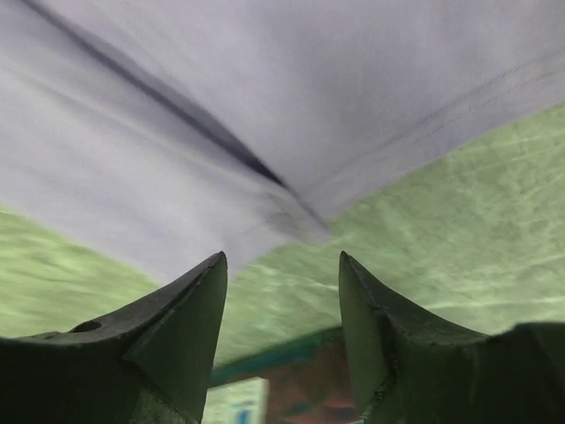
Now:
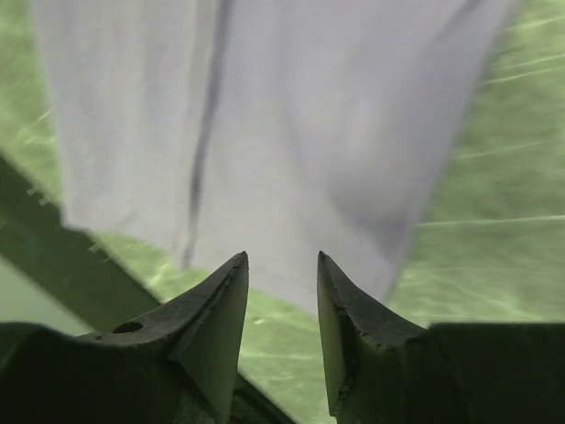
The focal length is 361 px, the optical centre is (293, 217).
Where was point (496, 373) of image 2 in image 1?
on the gripper
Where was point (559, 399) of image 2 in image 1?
on the gripper
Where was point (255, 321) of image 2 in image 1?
out of view
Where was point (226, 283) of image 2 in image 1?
on the gripper
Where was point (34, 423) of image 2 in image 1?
on the gripper
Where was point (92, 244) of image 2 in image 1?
out of view
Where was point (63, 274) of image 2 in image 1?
out of view
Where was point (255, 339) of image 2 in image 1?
out of view
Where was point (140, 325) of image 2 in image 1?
on the gripper
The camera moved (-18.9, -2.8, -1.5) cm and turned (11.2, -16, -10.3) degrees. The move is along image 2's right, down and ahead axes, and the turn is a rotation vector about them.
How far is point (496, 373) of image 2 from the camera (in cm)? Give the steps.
In image 1: it moves with the camera, so can't triangulate
Estimated depth ≈ 3.1 cm
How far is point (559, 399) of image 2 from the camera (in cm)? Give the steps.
In image 1: it moves with the camera, so can't triangulate
Estimated depth ≈ 3.0 cm
